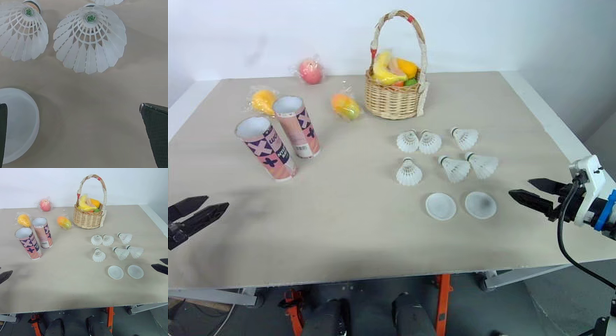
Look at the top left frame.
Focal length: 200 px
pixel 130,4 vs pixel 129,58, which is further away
pixel 130,4

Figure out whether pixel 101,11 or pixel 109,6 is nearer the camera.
pixel 101,11

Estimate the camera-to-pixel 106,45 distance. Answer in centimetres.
about 18.0cm

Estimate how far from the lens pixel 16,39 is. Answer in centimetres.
about 19.1cm

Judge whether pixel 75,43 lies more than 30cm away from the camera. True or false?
false

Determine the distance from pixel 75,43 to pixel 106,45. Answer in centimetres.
about 2.7cm

